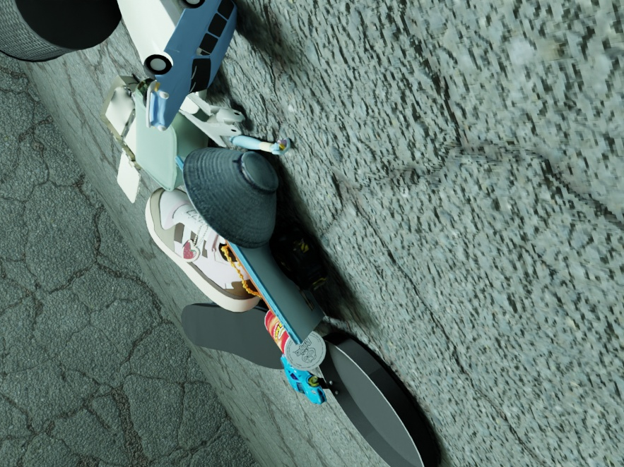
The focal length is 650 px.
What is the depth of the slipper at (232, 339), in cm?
116.2
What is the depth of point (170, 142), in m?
0.846
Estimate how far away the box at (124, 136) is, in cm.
110.0
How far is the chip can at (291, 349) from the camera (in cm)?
91.0
